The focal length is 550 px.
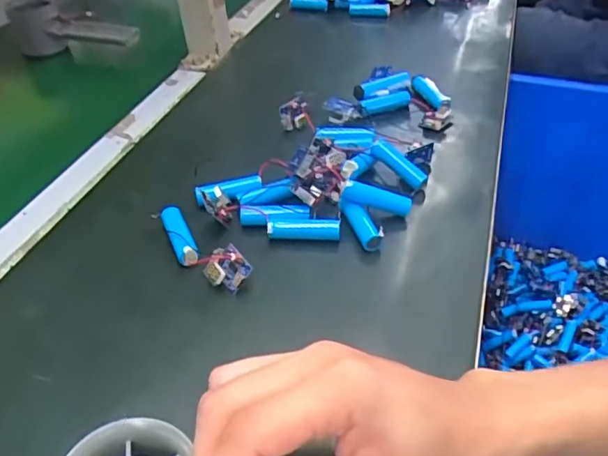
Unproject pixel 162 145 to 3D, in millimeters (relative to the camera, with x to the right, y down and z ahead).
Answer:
(-124, -73, 485)

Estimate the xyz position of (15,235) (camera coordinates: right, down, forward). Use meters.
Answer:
(-0.207, 0.005, 0.397)

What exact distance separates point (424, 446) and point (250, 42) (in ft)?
1.74

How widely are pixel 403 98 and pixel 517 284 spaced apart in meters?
0.48

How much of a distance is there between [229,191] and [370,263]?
0.393 feet

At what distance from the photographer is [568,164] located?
84.6 cm

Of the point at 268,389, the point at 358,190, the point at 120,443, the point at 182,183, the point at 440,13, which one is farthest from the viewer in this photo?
the point at 440,13

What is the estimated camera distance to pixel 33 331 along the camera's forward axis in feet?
1.09

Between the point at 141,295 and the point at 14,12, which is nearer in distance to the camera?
the point at 141,295

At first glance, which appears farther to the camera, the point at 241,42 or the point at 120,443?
the point at 241,42

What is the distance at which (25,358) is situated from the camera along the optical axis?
31.6cm

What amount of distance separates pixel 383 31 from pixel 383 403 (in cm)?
59.6

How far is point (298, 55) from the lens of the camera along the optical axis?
651mm

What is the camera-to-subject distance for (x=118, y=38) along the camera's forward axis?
617 millimetres

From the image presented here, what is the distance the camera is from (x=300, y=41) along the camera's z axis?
0.66 metres

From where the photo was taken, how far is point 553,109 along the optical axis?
79.1 cm

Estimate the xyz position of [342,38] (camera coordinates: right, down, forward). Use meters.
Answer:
(0.047, -0.235, 0.684)

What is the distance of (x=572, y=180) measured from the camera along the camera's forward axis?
859 mm

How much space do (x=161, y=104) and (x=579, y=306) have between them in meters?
0.63

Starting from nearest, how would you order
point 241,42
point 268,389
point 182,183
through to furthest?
point 268,389
point 182,183
point 241,42

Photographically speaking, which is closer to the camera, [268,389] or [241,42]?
[268,389]

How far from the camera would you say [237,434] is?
188 millimetres
